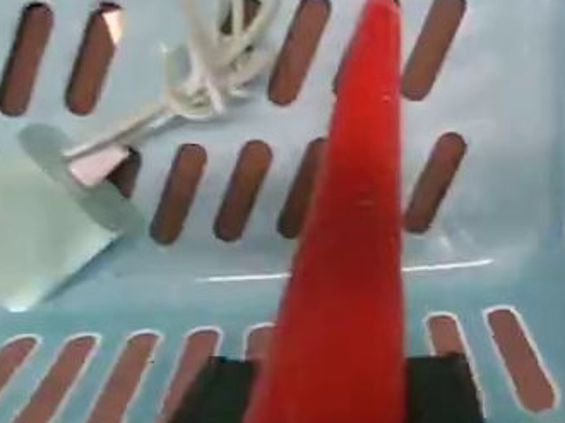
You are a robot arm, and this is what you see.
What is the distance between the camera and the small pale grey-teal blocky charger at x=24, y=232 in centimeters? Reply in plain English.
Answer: The camera sees the small pale grey-teal blocky charger at x=24, y=232 at a depth of 21.8 cm.
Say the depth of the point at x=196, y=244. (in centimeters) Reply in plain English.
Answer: Along the camera's viewing axis, the point at x=196, y=244 is 23.4 cm out.
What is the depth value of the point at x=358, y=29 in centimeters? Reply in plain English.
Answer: The camera is separated from the point at x=358, y=29 by 19.8 cm.
